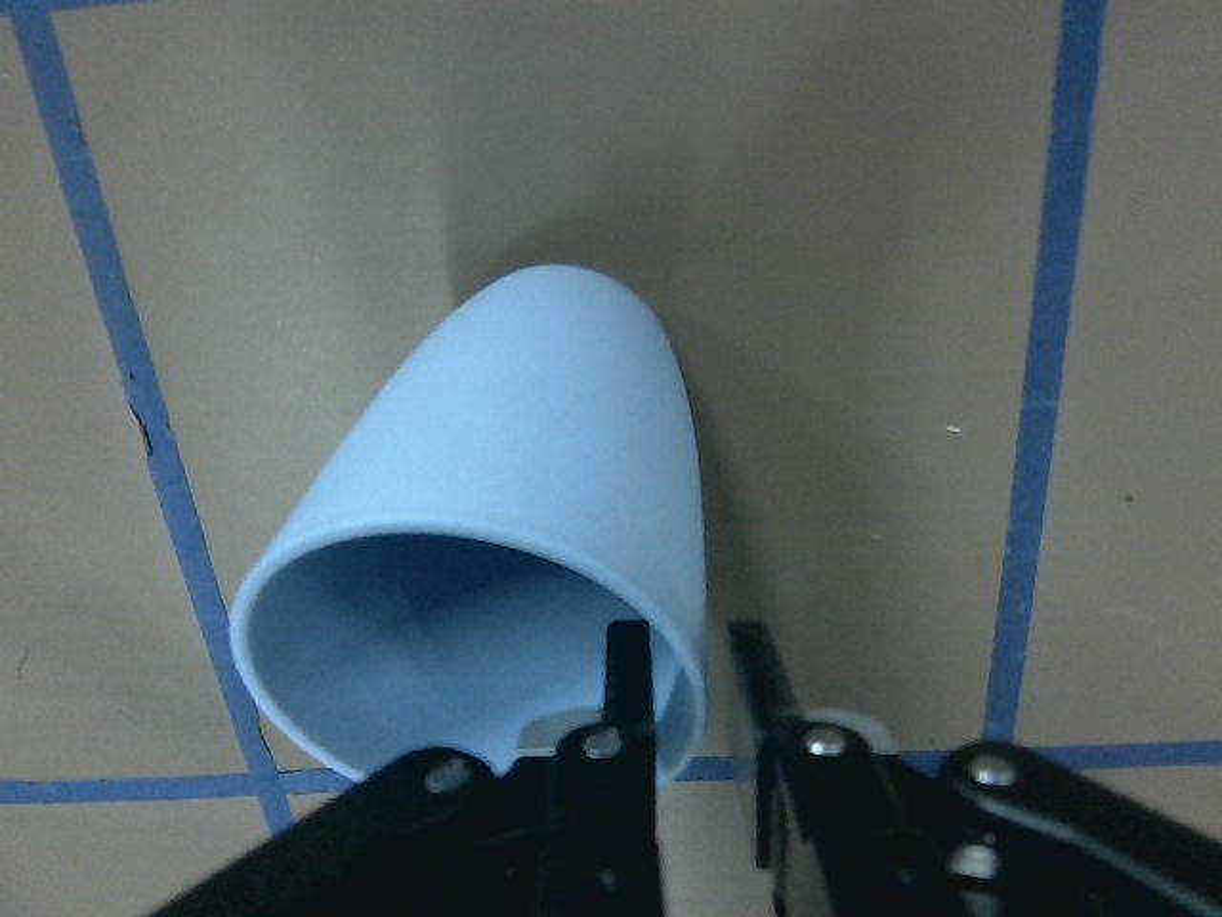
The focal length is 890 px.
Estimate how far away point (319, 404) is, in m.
0.241
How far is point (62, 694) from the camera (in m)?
0.286
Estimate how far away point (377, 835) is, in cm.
9.5
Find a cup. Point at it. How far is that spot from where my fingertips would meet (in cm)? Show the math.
Where the fingertips would meet: pixel (690, 672), depth ≈ 15.9 cm
Cup: pixel (503, 511), depth ≈ 13.8 cm
Forward = object depth - fingertip depth = 13.8 - 15.9 = -2.1 cm
Right of the fingertips ≈ -3.1 cm
Down from the fingertips ≈ -3.0 cm
Distance = √(forward² + right² + down²) = √((-2.1)² + (-3.1)² + (-3.0)²) = 4.8 cm
